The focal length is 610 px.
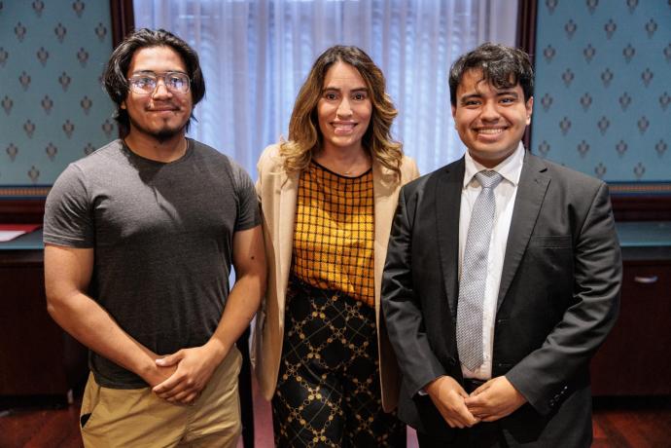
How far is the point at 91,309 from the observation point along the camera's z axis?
4.90 ft

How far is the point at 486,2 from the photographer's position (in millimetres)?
3080

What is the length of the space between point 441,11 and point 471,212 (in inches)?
73.6

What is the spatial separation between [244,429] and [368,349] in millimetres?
720

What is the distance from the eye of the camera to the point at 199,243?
5.11 ft

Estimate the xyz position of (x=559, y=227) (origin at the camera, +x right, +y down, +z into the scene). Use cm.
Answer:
(53, 1, 145)

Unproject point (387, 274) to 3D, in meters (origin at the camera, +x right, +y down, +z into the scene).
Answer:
(0.14, 0.13, 1.63)

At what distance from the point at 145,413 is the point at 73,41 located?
2.20 m

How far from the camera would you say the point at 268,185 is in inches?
71.3

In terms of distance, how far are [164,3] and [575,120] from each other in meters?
2.16

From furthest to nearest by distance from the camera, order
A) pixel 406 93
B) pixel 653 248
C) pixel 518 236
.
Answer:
pixel 406 93 > pixel 653 248 > pixel 518 236

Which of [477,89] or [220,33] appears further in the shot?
[220,33]

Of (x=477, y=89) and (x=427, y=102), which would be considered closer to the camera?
(x=477, y=89)

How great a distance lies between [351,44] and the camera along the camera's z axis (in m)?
3.09

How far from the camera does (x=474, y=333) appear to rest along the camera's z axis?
4.92 ft

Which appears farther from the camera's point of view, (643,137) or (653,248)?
(643,137)

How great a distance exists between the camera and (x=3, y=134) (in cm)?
313

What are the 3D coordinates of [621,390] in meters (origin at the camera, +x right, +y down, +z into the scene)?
(1.27, 0.74, 2.72)

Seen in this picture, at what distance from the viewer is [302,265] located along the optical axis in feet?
5.82

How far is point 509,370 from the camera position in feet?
4.91

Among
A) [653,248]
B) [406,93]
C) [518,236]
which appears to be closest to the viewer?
[518,236]

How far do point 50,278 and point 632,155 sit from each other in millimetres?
2867

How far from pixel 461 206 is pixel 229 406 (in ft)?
2.79
